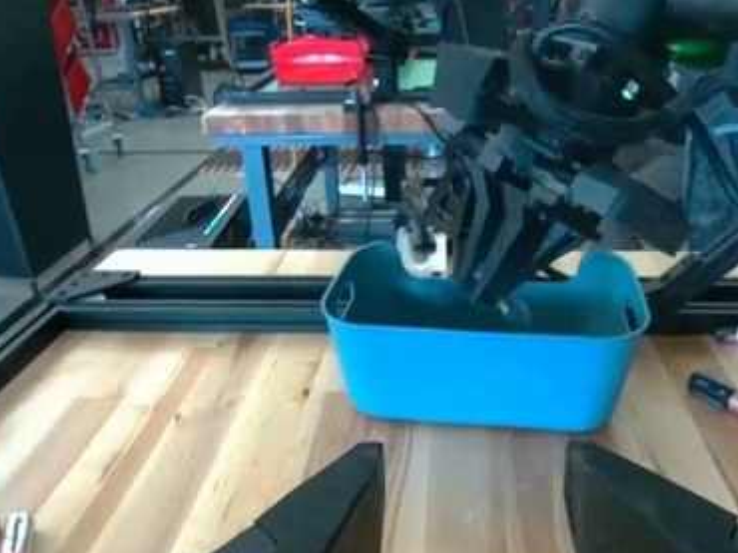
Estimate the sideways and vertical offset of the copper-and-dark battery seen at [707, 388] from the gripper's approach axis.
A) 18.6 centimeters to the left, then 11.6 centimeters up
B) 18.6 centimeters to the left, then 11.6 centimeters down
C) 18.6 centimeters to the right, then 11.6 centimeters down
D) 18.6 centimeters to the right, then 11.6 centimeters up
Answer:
C)
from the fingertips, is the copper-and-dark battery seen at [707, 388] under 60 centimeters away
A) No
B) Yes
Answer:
B)
